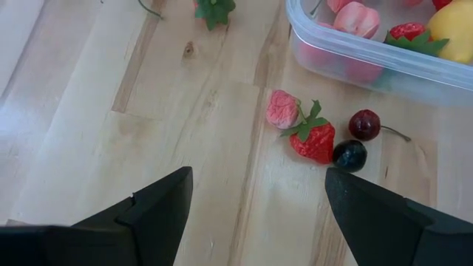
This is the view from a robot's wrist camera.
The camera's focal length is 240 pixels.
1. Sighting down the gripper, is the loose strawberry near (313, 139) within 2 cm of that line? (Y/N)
N
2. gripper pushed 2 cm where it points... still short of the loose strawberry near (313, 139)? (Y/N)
Y
